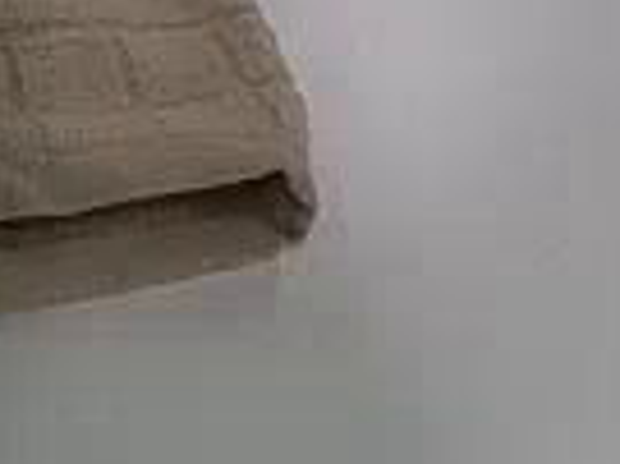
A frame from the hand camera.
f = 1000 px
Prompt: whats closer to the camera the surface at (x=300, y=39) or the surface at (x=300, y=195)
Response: Pretty sure it's the surface at (x=300, y=195).

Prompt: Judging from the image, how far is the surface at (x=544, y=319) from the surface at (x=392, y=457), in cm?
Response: Around 6.6 centimeters.

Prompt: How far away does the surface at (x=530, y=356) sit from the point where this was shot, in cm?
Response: Around 27.5 centimeters.

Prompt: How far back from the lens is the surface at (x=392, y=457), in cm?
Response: The surface at (x=392, y=457) sits about 24.6 centimeters away.

